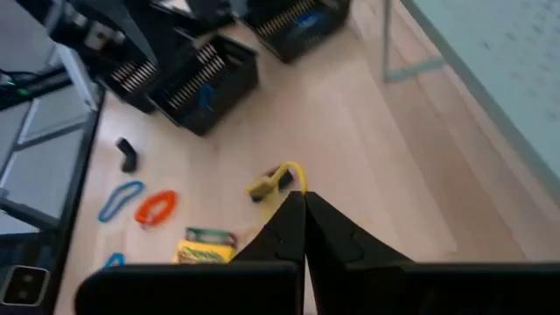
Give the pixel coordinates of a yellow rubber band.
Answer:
[280,173]

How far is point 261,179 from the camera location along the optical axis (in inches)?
14.09

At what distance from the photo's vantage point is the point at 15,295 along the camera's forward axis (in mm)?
327

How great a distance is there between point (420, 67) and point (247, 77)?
0.783ft

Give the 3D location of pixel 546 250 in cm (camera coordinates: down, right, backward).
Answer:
(8.3, 23.4, -24.7)

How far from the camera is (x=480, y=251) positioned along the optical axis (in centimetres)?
26.0

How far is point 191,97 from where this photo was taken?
47.4cm

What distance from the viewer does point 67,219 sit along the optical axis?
0.418 meters

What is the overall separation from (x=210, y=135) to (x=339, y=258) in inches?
15.14

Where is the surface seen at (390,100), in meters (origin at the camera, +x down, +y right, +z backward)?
(-0.072, 0.146, -0.369)

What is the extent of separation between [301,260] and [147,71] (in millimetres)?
562

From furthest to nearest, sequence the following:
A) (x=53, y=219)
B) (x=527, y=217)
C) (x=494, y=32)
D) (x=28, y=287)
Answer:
(x=53, y=219), (x=28, y=287), (x=527, y=217), (x=494, y=32)

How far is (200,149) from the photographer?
417 mm

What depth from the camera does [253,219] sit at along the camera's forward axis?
0.339m

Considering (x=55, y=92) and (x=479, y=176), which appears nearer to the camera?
(x=479, y=176)

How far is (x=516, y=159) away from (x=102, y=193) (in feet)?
1.746

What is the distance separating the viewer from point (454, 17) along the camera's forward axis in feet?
0.682

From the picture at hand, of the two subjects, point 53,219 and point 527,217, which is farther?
point 53,219
